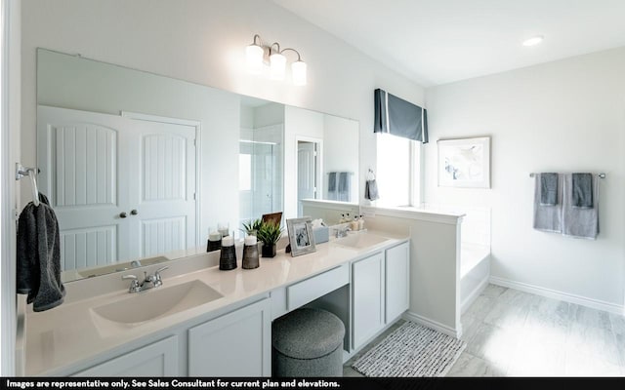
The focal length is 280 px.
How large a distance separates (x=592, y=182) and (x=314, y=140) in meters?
2.84

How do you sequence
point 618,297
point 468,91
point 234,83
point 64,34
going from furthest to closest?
point 468,91
point 618,297
point 234,83
point 64,34

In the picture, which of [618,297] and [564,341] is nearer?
[564,341]

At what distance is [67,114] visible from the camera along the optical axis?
1242mm

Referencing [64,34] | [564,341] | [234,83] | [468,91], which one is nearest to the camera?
[64,34]

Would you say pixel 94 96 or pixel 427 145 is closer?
pixel 94 96

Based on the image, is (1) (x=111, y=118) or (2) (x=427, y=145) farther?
(2) (x=427, y=145)

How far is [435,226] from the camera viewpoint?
8.05 ft

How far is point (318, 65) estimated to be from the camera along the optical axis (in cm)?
236

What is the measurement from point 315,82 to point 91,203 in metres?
1.79

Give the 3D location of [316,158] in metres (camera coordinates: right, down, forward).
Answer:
(0.04, -0.33, 2.50)

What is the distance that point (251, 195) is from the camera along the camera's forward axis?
194cm

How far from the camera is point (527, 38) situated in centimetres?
253

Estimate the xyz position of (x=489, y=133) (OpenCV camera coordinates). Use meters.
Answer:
(2.20, -0.77, 3.46)

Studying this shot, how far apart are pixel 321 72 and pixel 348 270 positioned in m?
1.66

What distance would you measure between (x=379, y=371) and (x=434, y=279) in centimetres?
97

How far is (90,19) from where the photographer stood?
128 cm

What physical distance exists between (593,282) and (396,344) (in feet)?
7.71

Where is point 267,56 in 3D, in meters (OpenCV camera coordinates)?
(-0.32, -0.98, 1.96)

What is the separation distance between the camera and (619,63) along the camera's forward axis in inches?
106

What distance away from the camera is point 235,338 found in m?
1.26

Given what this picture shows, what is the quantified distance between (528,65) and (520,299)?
2635mm

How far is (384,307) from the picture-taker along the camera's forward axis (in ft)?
7.54
